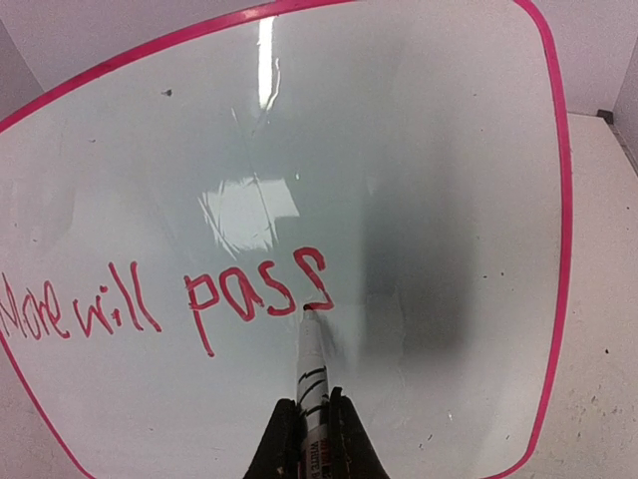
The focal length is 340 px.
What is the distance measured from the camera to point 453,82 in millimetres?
113

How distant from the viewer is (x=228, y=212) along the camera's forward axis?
13.3 centimetres

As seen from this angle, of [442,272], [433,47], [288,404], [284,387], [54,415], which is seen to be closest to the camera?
[288,404]

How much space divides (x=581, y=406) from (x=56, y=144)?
0.393 metres

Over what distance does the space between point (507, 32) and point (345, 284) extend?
124mm

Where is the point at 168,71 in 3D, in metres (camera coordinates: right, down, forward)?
(-0.057, -0.068, 0.119)

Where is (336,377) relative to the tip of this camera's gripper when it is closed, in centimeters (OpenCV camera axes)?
(0.9, 1.2, 5.6)

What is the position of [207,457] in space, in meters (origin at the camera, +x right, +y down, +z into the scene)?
(-0.063, 0.132, 0.175)

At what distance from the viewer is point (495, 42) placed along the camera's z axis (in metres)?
0.106

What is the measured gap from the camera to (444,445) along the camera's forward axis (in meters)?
0.159

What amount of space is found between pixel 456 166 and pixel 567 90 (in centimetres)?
49.8

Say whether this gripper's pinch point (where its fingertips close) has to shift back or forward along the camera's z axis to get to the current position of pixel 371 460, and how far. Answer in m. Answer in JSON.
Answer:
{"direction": "back", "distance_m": 0.034}

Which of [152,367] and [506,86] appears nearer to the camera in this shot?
[506,86]

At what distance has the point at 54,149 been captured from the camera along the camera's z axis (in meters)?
0.130

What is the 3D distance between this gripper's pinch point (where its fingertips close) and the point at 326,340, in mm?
52

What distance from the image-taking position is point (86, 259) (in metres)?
0.145

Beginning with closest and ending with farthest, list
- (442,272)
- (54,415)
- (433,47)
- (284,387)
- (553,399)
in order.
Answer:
(433,47), (442,272), (284,387), (54,415), (553,399)

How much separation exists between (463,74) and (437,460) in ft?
0.651

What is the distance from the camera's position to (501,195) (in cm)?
12.3

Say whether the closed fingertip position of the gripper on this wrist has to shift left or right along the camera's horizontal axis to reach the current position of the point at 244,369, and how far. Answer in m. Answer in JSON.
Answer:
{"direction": "left", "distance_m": 0.034}

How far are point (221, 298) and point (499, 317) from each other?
0.125 meters

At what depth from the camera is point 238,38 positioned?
114 millimetres

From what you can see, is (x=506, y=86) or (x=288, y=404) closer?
(x=288, y=404)

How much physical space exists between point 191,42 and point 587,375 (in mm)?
351

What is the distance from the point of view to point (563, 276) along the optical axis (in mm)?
129

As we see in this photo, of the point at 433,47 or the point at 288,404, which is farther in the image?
the point at 433,47

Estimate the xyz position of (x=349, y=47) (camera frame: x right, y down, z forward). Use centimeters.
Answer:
(1.4, -7.1, 11.2)
